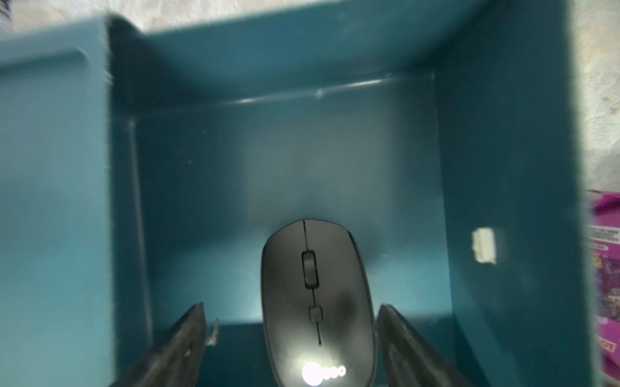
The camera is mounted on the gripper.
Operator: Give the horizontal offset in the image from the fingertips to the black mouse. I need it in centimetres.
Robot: Something like 1.0 centimeters to the right.
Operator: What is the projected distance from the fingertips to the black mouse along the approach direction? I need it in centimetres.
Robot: 1.3 centimeters from the fingertips.
